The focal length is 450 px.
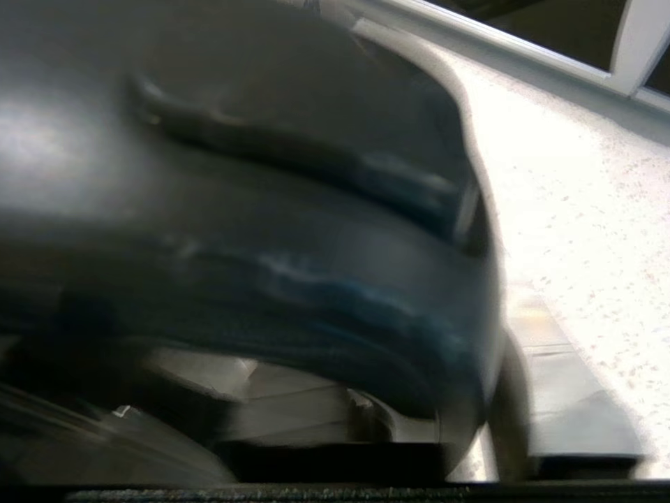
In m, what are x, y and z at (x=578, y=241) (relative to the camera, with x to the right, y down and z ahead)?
(0.148, -0.006, 0.262)

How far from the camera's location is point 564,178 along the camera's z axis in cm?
28.7

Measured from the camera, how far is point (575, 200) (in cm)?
27.7

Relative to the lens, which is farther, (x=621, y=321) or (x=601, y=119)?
(x=601, y=119)

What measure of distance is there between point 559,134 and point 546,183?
0.159 ft

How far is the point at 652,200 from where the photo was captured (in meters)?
0.277

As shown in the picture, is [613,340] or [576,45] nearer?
[613,340]

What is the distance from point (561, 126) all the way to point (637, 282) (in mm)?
126

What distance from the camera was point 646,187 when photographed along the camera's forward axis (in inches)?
11.13

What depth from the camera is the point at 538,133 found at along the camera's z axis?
307 millimetres

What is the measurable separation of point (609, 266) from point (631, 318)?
0.033m

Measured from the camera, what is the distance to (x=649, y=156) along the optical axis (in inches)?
11.65

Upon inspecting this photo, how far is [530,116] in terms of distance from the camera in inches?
12.38

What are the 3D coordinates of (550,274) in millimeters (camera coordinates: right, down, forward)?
(125, 14, 250)

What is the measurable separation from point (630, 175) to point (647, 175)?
0.012 m

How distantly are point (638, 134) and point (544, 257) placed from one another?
13.8 cm

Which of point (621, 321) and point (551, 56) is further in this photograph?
point (551, 56)

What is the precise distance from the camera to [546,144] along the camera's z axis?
302 millimetres

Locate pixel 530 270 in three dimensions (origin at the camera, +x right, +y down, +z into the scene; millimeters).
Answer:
(113, 11, 253)

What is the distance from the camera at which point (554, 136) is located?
1.002 ft

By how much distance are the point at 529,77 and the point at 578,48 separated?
0.038 m
